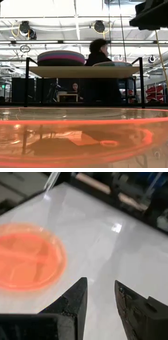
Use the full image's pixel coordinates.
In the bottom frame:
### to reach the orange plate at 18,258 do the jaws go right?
No.

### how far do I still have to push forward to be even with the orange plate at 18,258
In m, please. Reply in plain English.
Depth-wise, along the approach, the orange plate at 18,258 lies in front of the fingers by 0.152 m.

